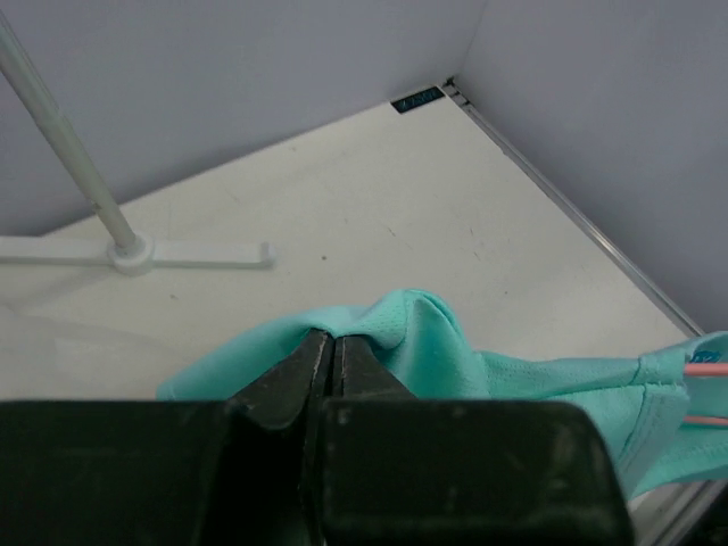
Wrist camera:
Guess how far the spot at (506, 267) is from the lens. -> 67.0cm
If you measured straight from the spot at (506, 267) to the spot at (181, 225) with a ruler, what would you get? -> 48.0cm
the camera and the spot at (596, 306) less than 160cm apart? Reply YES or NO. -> YES
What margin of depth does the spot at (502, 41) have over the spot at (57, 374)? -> 35.2cm
